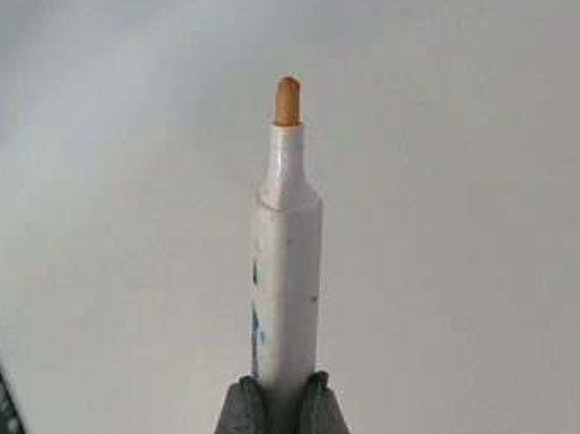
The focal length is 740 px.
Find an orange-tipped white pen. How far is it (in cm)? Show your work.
Location: (286, 202)
Opposite edges: (254, 336), (315, 336)
Span in pixels = 315 − 254 = 61 px
True span ≈ 1.1 cm
Distance from the camera = focal length × true span ÷ span in pixels = 740 × 1.1 ÷ 61 = 13.3 cm
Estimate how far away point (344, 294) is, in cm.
38.0
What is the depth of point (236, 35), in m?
0.449
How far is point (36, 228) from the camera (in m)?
0.502
